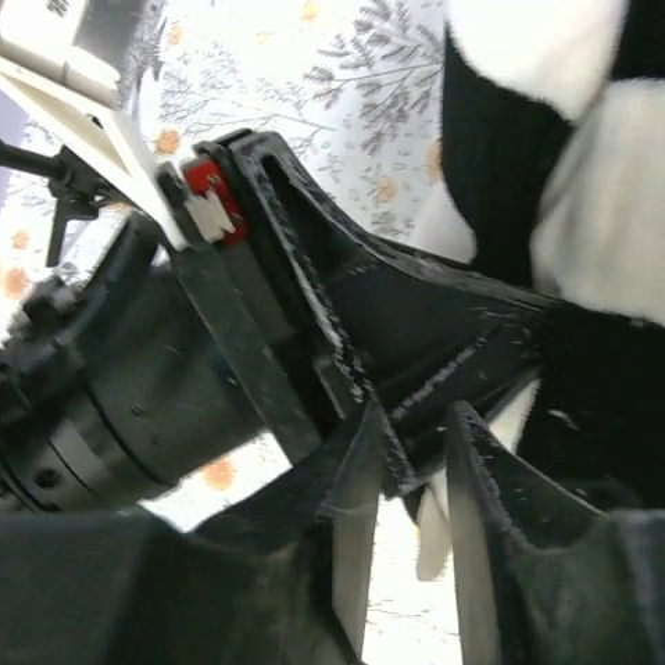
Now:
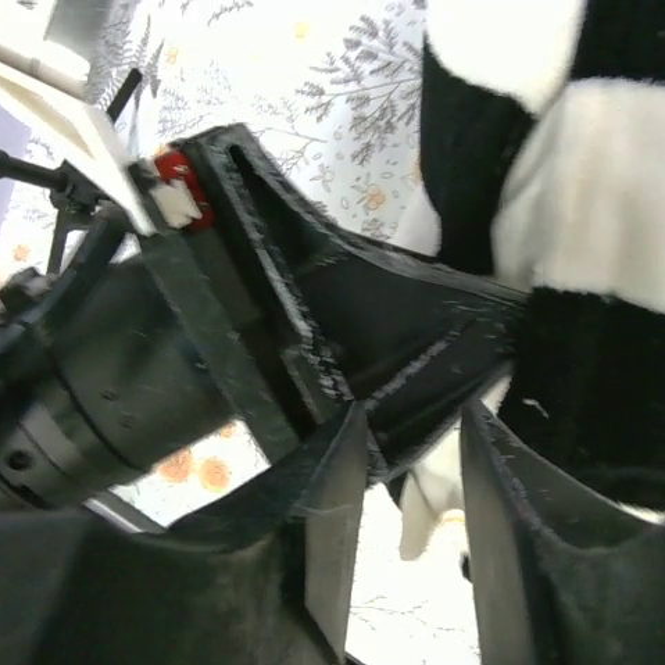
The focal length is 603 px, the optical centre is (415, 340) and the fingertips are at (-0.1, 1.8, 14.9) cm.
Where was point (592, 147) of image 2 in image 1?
[630, 158]
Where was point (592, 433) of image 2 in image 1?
[621, 458]
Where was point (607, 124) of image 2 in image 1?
[649, 131]
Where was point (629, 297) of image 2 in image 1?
[664, 322]
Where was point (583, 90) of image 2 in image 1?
[624, 93]
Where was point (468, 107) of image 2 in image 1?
[499, 112]
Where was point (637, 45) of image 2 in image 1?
out of view
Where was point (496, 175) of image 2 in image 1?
[532, 187]
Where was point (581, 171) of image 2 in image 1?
[617, 184]
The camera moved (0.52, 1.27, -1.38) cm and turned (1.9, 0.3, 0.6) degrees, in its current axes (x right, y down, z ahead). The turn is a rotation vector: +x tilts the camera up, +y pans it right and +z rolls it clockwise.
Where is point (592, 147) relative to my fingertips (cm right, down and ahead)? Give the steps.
Same point in image 1: (630, 158)
Lens distortion: small
Corrected for the turn = (630, 158) rotated by (-1.9, -0.3, -0.6) degrees = (623, 178)
Shift in x = 623 - 592 = 31 px
Pixels from centre = 623 - 415 = 208 px
Depth = (focal length * move right - pixels from centre * move ahead) / shift = (603 * 0.52 - 208 * (-1.38)) / 31 = (313.56 - (-287.04)) / 31 = 600.6 / 31 = 19.4 cm
Right of the camera = (x - centre x) * depth / focal length = (592 - 415) * 19.4 / 603 = 5.7 cm
Down from the camera = (y - centre y) * depth / focal length = (147 - 340) * 19.4 / 603 = -6.2 cm
From the fingertips = (right, down, depth) - fingertips = (5.7, -6.2, 19.4) - (-0.1, 1.8, 14.9) = (5.8, -8.0, 4.5) cm
Would the fingertips close on that exact spot? no
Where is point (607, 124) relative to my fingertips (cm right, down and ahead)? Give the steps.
Same point in image 1: (649, 131)
Lens distortion: small
Corrected for the turn = (649, 131) rotated by (-1.9, -0.3, -0.6) degrees = (641, 151)
Shift in x = 641 - 607 = 34 px
Pixels from centre = 641 - 415 = 226 px
Depth = (focal length * move right - pixels from centre * move ahead) / shift = (603 * 0.52 - 226 * (-1.38)) / 34 = (313.56 - (-311.88)) / 34 = 625.44 / 34 = 18.4 cm
Right of the camera = (x - centre x) * depth / focal length = (607 - 415) * 18.4 / 603 = 5.9 cm
Down from the camera = (y - centre y) * depth / focal length = (124 - 340) * 18.4 / 603 = -6.6 cm
From the fingertips = (right, down, depth) - fingertips = (5.9, -6.6, 18.4) - (-0.1, 1.8, 14.9) = (6.0, -8.4, 3.5) cm
Would the fingertips close on that exact spot? no
